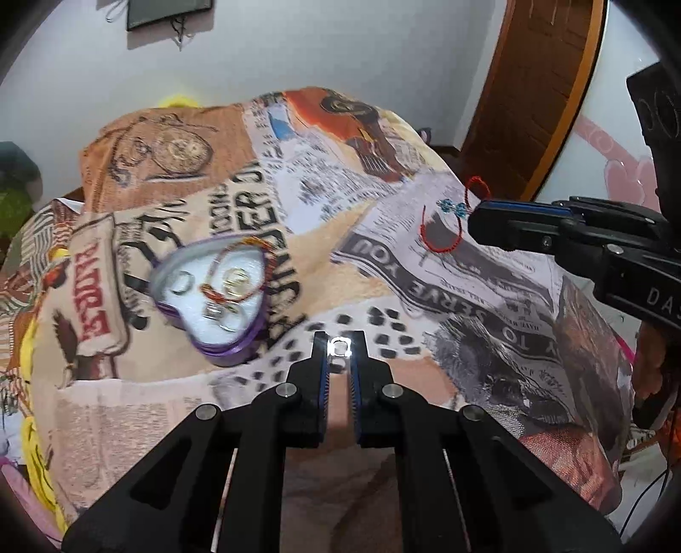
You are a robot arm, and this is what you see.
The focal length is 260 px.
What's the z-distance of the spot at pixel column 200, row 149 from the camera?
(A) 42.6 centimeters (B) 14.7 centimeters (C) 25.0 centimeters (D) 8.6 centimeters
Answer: (A)
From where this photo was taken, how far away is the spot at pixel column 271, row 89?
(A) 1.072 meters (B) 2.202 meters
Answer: (A)
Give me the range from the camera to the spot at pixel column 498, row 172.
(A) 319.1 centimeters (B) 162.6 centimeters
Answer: (B)
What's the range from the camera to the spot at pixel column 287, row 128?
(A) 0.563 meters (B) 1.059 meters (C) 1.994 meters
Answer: (A)
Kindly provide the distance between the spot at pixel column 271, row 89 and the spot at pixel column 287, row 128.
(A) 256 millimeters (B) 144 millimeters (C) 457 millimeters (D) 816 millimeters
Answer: (D)
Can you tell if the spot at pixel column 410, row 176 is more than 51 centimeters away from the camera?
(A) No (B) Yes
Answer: (A)
